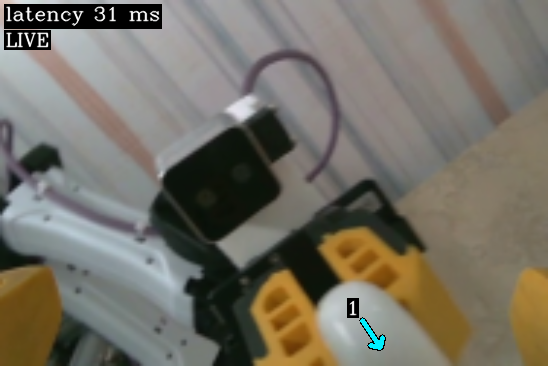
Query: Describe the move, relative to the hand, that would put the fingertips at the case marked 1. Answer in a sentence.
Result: Move 2.4cm right, 2.5cm down and 0.5cm forward.
